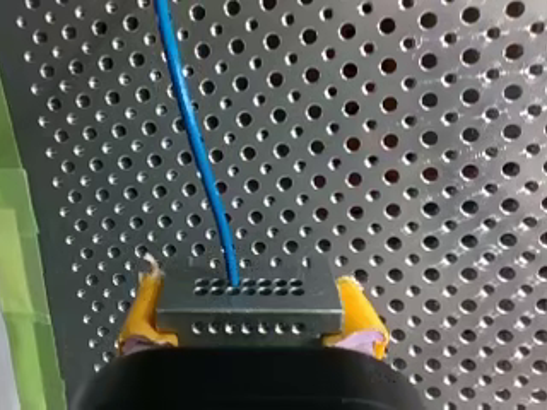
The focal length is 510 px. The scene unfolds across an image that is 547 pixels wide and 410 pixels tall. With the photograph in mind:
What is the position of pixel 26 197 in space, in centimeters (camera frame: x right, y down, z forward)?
(-16.6, -0.5, 33.7)

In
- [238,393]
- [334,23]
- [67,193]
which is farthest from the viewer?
[67,193]

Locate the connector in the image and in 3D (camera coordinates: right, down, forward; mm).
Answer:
(248,299), at (-6, 22, 118)

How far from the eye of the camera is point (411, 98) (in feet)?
0.924

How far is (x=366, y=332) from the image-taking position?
0.117 meters

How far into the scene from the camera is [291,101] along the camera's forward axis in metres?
0.292

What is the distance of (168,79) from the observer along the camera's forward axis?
0.299m

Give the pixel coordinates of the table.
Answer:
(431,171)

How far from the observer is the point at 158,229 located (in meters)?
0.328

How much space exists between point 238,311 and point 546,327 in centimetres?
25.5

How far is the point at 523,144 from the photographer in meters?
0.279

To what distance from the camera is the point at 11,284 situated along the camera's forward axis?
36.0 cm

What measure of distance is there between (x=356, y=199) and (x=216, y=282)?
0.618ft

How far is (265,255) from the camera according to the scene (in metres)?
0.321

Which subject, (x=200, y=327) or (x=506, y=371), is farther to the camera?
(x=506, y=371)

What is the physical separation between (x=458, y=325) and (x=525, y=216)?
0.245ft

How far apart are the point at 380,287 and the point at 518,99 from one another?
5.04 inches

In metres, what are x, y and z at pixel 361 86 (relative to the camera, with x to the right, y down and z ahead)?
(0.047, -0.064, 0.284)

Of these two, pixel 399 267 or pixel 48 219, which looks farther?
pixel 48 219
